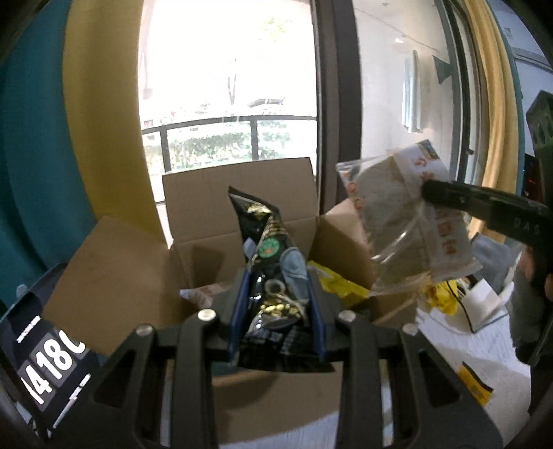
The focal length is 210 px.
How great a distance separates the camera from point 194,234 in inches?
12.61

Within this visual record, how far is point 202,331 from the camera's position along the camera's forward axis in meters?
0.069

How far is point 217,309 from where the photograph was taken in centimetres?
8.6

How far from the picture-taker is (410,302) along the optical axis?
18.6 centimetres

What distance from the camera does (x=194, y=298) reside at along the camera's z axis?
26.5cm

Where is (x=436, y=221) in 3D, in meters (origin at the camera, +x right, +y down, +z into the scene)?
(0.130, -0.002, 0.134)

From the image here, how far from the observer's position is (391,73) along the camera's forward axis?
1477 mm

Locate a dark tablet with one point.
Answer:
(45, 359)

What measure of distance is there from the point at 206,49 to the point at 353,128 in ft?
5.215

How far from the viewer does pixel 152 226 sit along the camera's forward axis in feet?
0.888

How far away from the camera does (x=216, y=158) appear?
1638mm

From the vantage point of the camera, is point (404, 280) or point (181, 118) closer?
point (404, 280)

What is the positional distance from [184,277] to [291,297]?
280 millimetres

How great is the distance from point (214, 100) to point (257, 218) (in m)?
1.680

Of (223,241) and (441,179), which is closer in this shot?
(441,179)

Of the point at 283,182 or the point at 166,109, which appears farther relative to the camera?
the point at 166,109

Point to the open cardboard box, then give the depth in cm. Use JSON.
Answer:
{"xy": [216, 204], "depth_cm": 32.8}

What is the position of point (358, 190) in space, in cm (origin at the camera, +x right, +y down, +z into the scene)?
(7.2, -2.8, 17.1)

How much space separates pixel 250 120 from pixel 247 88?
11.19 inches
